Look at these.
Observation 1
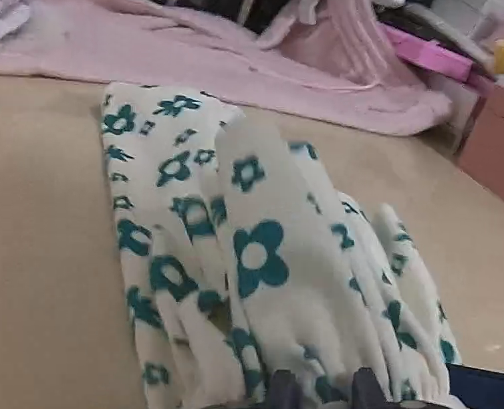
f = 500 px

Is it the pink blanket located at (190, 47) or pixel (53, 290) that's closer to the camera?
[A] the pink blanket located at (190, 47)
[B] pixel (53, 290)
B
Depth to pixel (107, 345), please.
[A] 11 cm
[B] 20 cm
B
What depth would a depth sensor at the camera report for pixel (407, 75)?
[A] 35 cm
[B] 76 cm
B
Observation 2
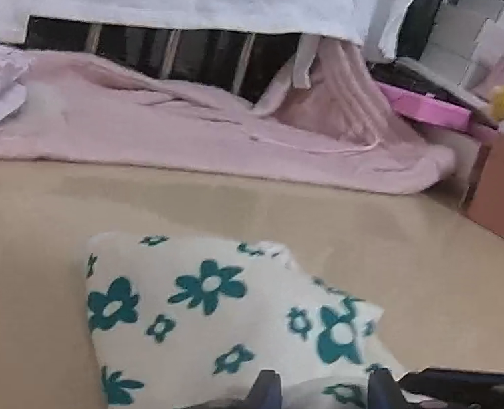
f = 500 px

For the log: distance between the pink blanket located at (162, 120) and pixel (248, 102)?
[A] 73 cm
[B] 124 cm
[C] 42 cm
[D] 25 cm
D
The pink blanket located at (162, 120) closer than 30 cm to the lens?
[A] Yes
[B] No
B
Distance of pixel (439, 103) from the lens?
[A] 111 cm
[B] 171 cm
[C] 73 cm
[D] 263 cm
C
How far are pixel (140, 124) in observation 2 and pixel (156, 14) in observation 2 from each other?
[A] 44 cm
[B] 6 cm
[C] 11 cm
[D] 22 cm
D
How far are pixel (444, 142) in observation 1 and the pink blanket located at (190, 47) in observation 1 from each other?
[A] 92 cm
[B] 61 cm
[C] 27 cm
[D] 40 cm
D
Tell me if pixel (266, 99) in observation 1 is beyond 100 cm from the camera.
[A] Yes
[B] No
B
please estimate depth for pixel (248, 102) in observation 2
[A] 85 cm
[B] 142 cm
A
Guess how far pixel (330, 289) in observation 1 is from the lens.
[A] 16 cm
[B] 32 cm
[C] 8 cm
A
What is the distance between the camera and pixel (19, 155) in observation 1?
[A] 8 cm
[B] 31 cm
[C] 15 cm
B
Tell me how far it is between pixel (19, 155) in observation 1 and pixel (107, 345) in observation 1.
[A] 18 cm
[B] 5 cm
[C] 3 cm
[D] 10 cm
A
